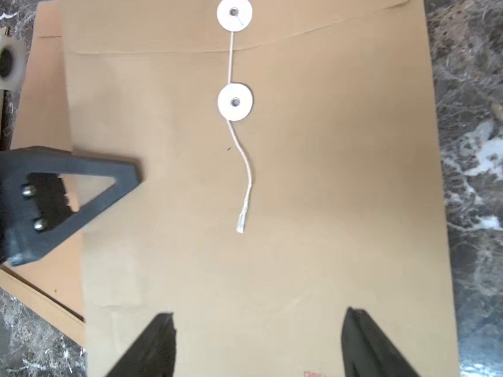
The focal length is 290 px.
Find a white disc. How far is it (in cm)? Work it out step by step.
Position in the image: (233, 8)
Edges: (216, 13), (252, 13)
Span in the image = 252 − 216 = 36 px
True span ≈ 2.8 cm
Depth = focal length × true span ÷ span in the image = 290 × 2.8 ÷ 36 = 22.6 cm
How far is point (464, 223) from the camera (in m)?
0.16
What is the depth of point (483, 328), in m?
0.15
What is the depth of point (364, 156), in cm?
18.3
